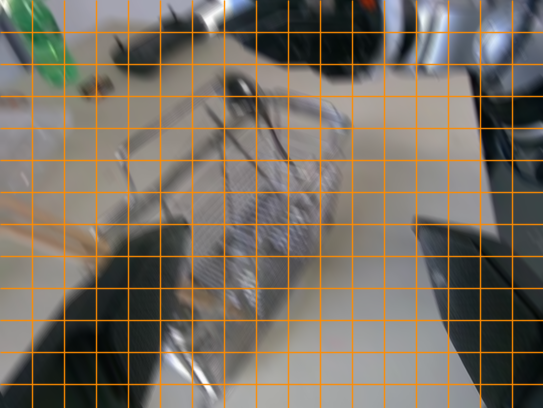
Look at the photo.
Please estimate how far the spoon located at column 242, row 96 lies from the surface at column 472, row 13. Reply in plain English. The estimated distance from the surface at column 472, row 13 to the spoon located at column 242, row 96 is 6.9 inches.
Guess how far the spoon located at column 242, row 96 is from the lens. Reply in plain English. The spoon located at column 242, row 96 sits 10.6 inches from the camera.
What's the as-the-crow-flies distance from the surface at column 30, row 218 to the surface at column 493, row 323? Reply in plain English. The Euclidean distance from the surface at column 30, row 218 to the surface at column 493, row 323 measures 7.5 inches.
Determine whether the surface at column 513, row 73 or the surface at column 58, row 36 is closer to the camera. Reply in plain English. Comparing how far the surface at column 513, row 73 and the surface at column 58, row 36 are from the camera, the nearer is the surface at column 513, row 73.
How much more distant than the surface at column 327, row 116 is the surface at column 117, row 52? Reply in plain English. The range offset of the surface at column 117, row 52 beyond the surface at column 327, row 116 is 12.9 inches.
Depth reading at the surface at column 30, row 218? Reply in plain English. The z-distance from the camera to the surface at column 30, row 218 is 6.4 inches.
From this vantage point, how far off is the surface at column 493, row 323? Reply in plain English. Along the camera's viewing axis, the surface at column 493, row 323 is 2.7 inches out.
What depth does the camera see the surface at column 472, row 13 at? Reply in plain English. The z-distance from the camera to the surface at column 472, row 13 is 9.1 inches.
